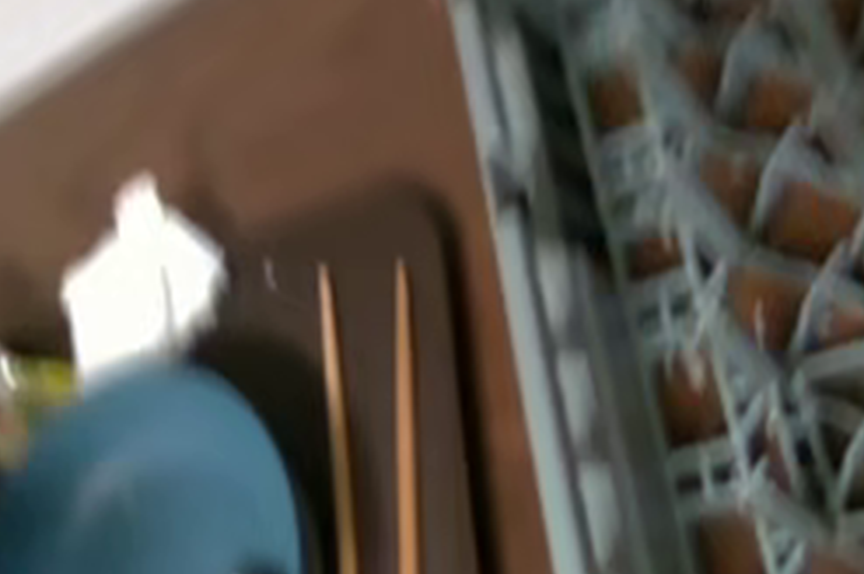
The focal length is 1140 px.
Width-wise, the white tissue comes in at 7 cm.
